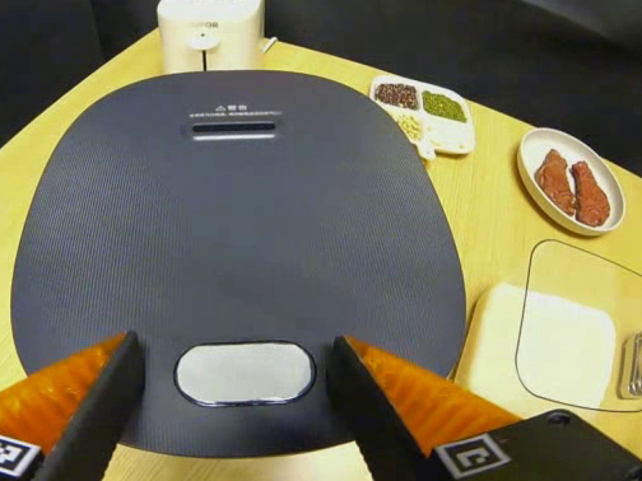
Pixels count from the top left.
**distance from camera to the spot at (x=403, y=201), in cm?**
18.8 cm.

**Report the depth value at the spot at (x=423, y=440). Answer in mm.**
93 mm.

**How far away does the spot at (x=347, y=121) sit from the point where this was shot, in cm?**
20.2 cm.

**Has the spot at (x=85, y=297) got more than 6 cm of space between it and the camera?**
Yes.

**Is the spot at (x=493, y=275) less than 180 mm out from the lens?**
No.

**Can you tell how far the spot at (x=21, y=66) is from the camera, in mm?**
615 mm.

